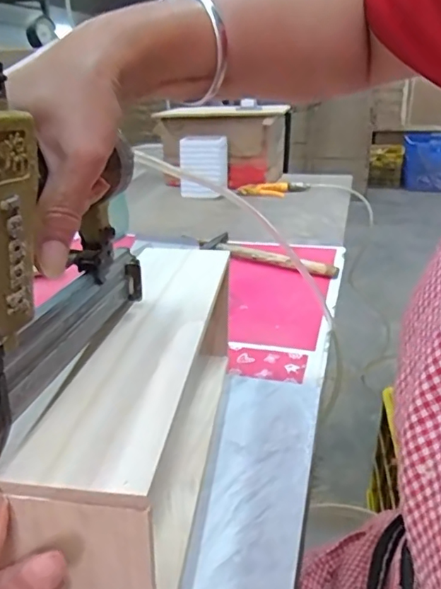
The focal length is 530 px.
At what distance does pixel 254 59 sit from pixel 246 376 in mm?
324

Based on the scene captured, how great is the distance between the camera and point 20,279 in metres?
0.206

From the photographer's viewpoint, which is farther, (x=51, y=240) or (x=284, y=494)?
(x=284, y=494)

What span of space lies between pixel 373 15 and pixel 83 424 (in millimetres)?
301

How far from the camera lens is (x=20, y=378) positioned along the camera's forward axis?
0.818 ft

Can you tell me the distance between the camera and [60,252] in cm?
24.7

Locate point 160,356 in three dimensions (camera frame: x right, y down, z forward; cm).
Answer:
(-4.0, 3.9, 34.0)

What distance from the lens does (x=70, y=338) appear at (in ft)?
0.975

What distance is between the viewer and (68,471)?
241 mm

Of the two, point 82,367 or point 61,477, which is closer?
point 61,477

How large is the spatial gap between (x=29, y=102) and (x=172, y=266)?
0.897ft

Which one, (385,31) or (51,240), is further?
(385,31)

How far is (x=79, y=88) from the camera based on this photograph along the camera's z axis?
24.8 centimetres

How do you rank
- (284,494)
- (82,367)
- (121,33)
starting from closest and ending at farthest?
(121,33) → (82,367) → (284,494)

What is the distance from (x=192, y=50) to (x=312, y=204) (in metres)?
1.062

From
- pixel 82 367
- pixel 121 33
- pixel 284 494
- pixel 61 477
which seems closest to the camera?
pixel 61 477

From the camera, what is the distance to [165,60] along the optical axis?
28.7 cm

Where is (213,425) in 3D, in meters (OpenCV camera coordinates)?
(-0.007, 0.115, 0.472)

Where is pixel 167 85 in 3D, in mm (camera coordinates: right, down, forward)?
(-32, -122, 306)

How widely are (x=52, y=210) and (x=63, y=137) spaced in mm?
34

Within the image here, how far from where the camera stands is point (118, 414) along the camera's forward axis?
0.283 m

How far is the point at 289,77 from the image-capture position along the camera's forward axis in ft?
1.153

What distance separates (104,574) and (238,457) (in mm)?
205
